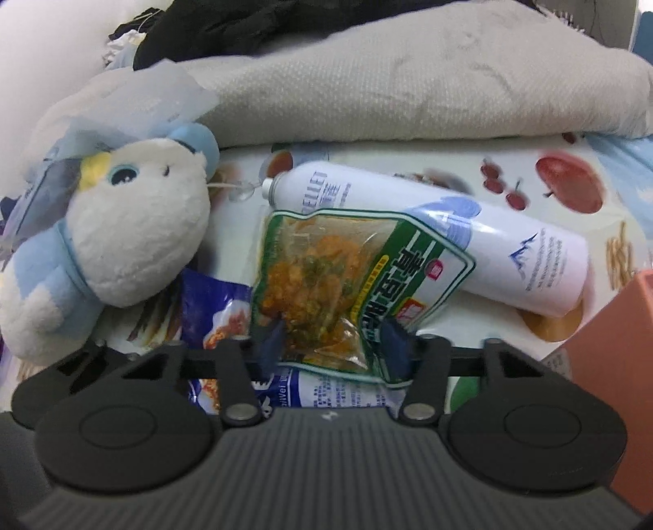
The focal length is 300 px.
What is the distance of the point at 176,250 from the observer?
0.182 metres

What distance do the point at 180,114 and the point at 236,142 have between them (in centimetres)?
9.8

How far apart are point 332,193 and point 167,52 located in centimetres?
45.3

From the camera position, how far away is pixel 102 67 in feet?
3.256

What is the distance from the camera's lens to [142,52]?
39.2cm

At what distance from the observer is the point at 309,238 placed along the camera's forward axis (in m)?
0.160

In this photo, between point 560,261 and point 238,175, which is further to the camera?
point 238,175

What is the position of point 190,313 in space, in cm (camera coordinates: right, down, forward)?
(-9.1, 4.0, 17.9)

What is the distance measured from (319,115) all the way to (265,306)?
7.55 inches

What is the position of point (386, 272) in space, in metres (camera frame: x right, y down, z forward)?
(0.026, 0.010, 0.144)

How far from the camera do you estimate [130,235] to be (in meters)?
0.158

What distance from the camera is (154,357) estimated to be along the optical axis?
7.5 centimetres

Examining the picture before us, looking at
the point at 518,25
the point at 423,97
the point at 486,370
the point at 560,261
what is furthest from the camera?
the point at 518,25

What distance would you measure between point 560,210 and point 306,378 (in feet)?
0.844

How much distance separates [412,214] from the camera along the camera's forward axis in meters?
0.166

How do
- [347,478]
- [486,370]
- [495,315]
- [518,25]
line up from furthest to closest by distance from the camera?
[518,25] > [495,315] > [486,370] > [347,478]

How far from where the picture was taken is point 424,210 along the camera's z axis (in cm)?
16.7

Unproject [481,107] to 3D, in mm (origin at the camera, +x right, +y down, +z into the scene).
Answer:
(145, -139, 243)

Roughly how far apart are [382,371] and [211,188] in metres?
0.234

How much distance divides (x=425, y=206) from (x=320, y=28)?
334mm

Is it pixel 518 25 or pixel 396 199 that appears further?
pixel 518 25

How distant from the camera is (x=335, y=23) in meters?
0.339

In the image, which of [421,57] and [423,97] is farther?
[421,57]
